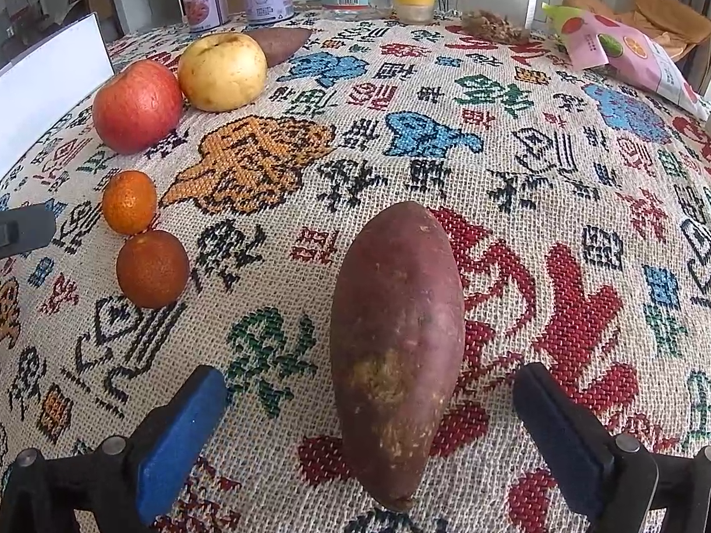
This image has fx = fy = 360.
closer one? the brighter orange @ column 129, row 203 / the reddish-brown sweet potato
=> The reddish-brown sweet potato.
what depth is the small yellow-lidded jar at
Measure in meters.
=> 0.327 meters.
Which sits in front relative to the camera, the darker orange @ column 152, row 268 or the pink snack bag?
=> The darker orange.
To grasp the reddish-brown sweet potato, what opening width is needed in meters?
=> 0.036 meters.
